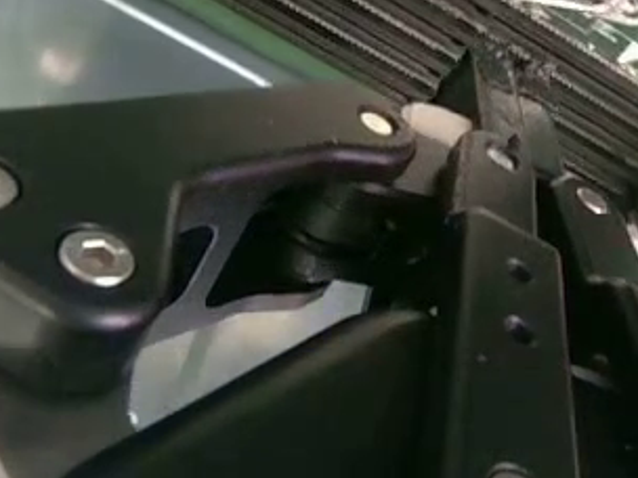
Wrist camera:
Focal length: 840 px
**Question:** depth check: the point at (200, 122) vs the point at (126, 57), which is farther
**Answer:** Of the point at (200, 122) and the point at (126, 57), the more distant from the viewpoint is the point at (126, 57).

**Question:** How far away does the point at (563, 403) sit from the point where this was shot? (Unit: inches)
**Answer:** The point at (563, 403) lies at roughly 3.0 inches from the camera.

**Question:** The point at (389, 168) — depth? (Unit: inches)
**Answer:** The distance between the lens and the point at (389, 168) is 4.2 inches.

